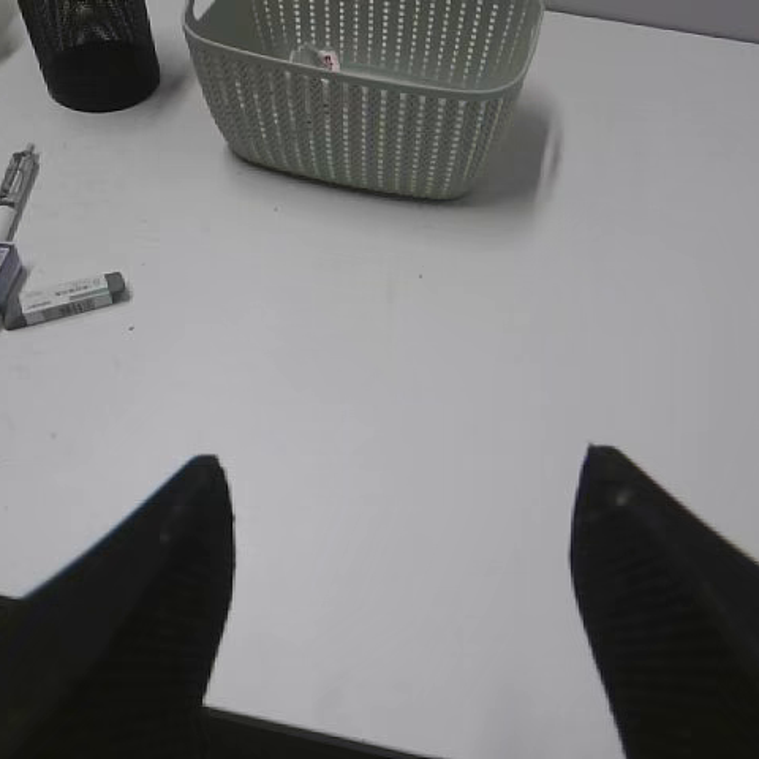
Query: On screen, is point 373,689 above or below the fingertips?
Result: In the image, point 373,689 is below the fingertips.
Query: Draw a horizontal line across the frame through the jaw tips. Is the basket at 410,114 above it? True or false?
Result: True.
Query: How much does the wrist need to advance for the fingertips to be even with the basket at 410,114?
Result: Counting only the direction the gripper points, the basket at 410,114 is ahead of the jaw tips by 14 in.
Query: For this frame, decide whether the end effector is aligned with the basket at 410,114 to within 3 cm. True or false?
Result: True
